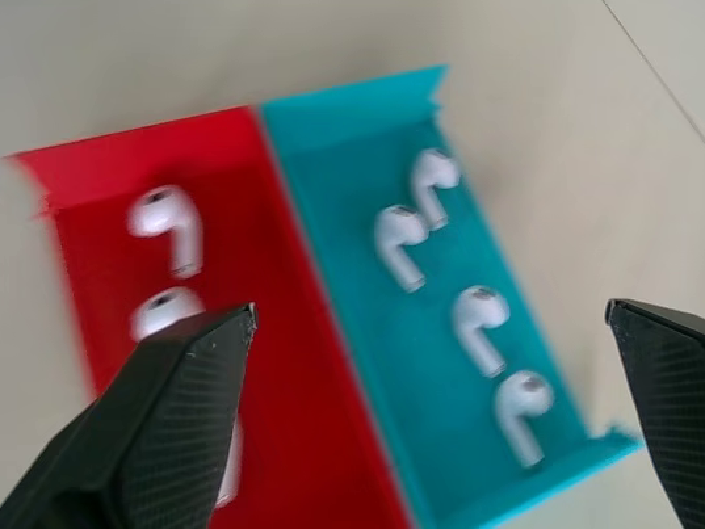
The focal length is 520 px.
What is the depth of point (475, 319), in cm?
21.9
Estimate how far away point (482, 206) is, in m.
0.26
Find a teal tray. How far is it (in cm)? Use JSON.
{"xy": [385, 131], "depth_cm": 26.2}
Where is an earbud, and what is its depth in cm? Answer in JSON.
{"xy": [167, 210], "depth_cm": 21.7}
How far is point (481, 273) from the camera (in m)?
0.24
